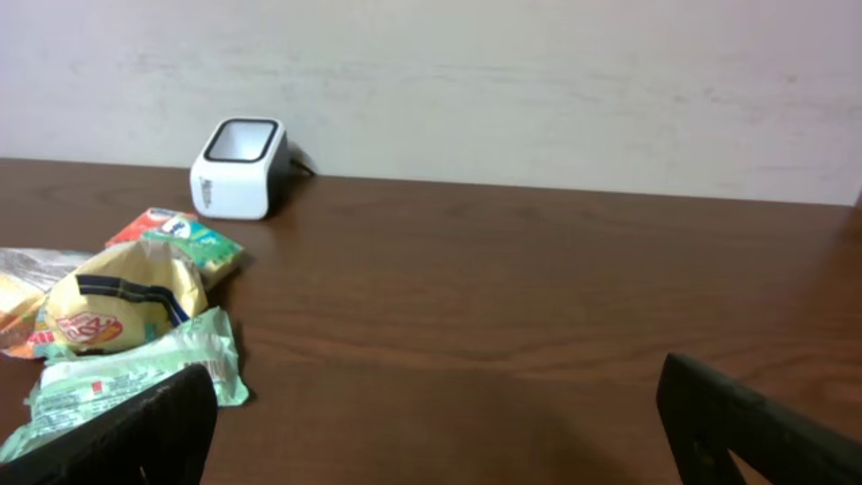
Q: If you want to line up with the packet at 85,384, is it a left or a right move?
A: left
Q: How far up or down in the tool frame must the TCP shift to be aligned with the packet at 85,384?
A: down 11.3 centimetres
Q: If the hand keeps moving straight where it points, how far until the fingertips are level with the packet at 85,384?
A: 12.5 centimetres
